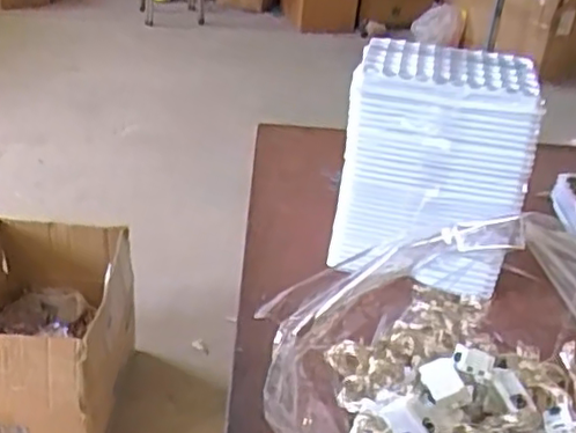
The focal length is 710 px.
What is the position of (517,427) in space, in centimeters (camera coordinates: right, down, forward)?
(11.8, 10.9, 37.0)

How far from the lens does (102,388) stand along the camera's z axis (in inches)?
49.05

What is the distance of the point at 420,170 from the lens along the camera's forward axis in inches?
20.97

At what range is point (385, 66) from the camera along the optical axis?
1.705ft

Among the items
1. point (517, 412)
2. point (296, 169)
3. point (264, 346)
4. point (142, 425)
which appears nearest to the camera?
point (517, 412)

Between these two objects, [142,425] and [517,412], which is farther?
[142,425]

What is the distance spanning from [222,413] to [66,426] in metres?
0.344

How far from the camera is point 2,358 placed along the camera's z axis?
1.088 meters

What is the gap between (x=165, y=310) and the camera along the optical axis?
183.3cm

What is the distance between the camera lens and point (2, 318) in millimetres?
1356

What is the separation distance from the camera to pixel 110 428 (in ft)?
4.295

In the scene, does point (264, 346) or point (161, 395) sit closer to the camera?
point (264, 346)

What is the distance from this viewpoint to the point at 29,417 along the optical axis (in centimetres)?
112.8

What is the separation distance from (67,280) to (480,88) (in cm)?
111.1

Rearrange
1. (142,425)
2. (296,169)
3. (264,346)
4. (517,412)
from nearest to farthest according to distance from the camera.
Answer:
(517,412) < (264,346) < (296,169) < (142,425)

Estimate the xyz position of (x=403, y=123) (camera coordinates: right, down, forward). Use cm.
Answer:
(8.1, -6.6, 51.9)

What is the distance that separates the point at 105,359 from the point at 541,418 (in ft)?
3.338

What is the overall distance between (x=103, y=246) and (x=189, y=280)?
0.590 m

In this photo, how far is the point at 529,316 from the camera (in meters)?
0.520

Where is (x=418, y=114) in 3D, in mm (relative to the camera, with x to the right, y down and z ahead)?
(91, -72, 513)

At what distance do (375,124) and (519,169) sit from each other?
104 mm

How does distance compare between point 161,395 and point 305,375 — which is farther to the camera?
point 161,395

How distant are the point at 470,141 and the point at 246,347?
213 mm
